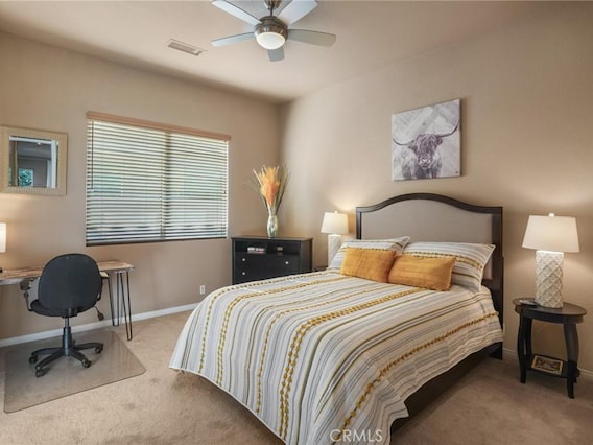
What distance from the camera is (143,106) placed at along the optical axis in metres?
3.98

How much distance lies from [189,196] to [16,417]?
2.83 m

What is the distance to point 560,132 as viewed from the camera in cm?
277

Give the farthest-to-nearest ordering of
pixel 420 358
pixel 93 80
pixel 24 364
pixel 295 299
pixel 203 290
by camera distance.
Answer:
pixel 203 290 > pixel 93 80 > pixel 24 364 > pixel 295 299 > pixel 420 358

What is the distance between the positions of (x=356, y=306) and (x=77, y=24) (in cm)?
335

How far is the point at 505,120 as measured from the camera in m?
3.06

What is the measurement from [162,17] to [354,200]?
276 centimetres

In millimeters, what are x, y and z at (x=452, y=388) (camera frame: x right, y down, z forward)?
(1127, 1196, 2483)

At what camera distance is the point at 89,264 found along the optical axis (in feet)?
9.00

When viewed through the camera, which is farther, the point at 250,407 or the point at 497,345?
the point at 497,345

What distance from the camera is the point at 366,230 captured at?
13.1 feet

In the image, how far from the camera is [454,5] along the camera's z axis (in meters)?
2.74

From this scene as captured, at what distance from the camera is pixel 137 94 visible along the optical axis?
155 inches

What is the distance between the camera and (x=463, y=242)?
10.5ft

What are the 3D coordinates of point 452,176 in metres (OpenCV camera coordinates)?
(1.54, -0.46, 3.38)

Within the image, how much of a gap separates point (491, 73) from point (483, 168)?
86 centimetres

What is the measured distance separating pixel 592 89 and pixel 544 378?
222 cm

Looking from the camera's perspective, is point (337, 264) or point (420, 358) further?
point (337, 264)

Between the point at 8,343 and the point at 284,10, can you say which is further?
the point at 8,343

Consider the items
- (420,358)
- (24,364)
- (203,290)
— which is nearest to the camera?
(420,358)

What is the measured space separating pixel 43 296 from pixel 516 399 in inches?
138

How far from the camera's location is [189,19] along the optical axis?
2.91 m

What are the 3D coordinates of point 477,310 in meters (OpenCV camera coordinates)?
(1.39, 0.68, 2.64)
